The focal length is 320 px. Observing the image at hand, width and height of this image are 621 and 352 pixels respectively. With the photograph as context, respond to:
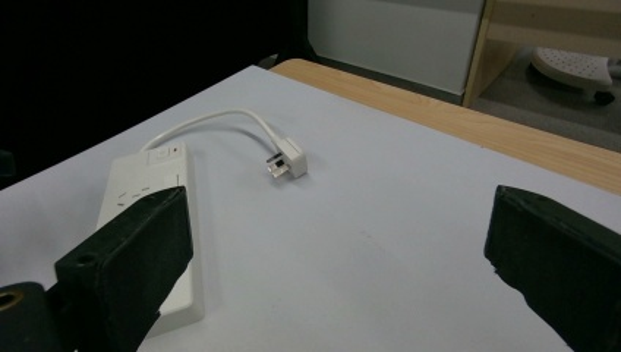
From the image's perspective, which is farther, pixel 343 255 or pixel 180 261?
pixel 343 255

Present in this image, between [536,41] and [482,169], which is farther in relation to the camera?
[536,41]

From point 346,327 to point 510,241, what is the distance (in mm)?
170

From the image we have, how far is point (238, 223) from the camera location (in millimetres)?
306

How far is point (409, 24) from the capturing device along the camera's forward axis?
4.376 ft

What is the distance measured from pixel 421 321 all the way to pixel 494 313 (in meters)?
0.051

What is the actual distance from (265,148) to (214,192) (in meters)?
0.084

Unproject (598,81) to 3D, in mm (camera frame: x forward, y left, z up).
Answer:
(1295, -1180, 386)

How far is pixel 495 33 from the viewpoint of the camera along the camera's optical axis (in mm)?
1175

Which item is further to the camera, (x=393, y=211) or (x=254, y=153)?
(x=254, y=153)

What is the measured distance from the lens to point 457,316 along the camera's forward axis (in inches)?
8.72

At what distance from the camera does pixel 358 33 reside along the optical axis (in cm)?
149.8

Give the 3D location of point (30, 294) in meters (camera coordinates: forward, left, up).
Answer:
(0.056, 0.050, -0.021)

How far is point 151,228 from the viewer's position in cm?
7.3

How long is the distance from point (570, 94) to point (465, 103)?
47.3 centimetres

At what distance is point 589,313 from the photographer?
64mm

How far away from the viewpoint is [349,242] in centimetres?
27.6

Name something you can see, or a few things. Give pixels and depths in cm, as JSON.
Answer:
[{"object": "strip", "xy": [150, 182], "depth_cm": 32.9}, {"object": "plug", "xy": [289, 157], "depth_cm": 32.0}]
